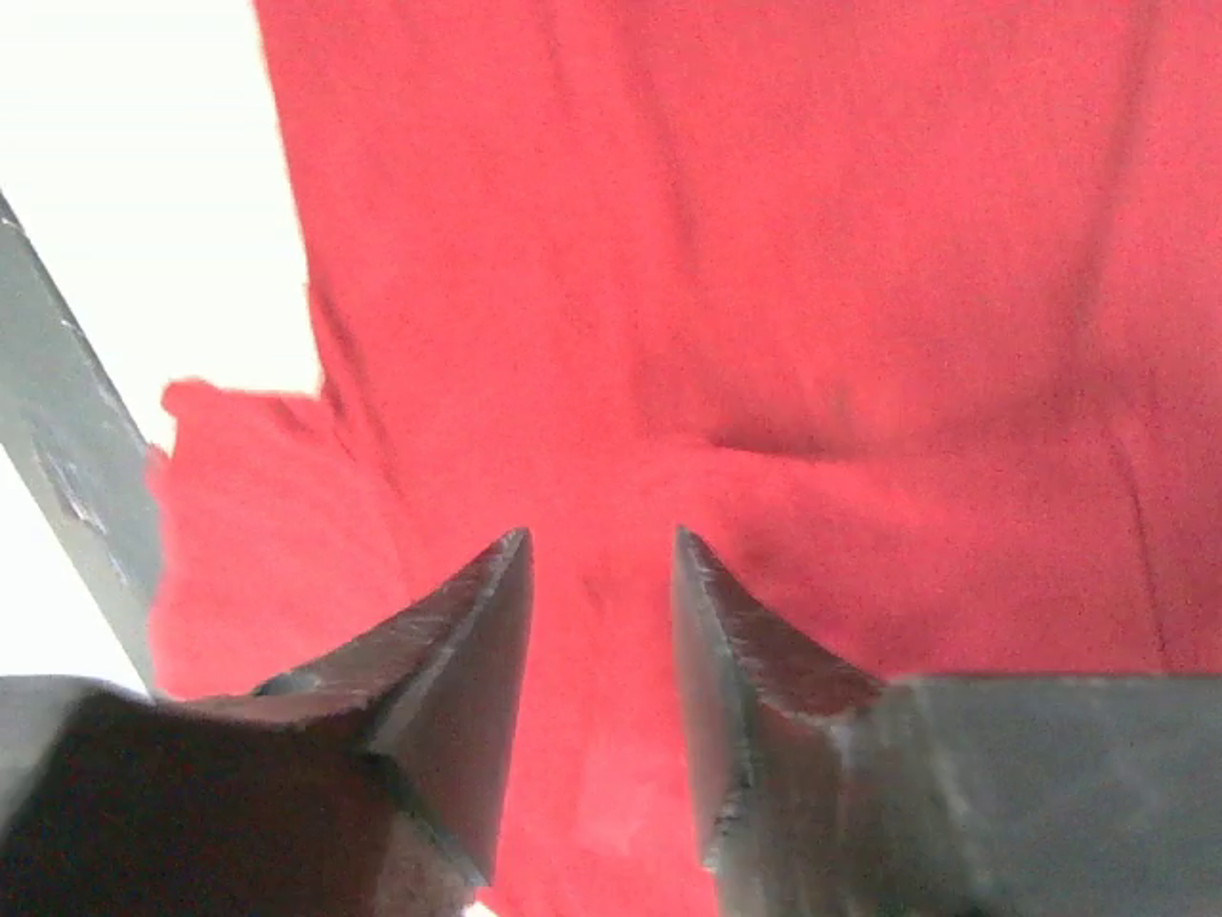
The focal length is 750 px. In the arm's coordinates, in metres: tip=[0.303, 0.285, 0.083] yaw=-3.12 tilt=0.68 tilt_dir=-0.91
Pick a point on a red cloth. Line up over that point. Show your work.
Red cloth: at (842, 287)
Spot straight below the gripper: (711, 450)
Gap right in the picture ≈ 0.031 m
Gap up in the picture ≈ 0.044 m
Picture right, in the arm's axes = (cos(yaw), sin(yaw)) = (cos(-3.12), sin(-3.12)) = (-1.000, -0.022)
Picture up, in the arm's axes = (-sin(yaw), cos(yaw)) = (0.022, -1.000)
Move = gap right × picture right + gap up × picture up = 0.031 × (-1.000, -0.022) + 0.044 × (0.022, -1.000) = (-0.030, -0.045) m
Goal = tip + move = (0.303, 0.285) + (-0.030, -0.045) = (0.273, 0.240) m
Length of the move = √((-0.030)² + (-0.045)²) = 0.054 m
Lined up already (within 0.02 m)? 0.054 ≥ 0.02, so no
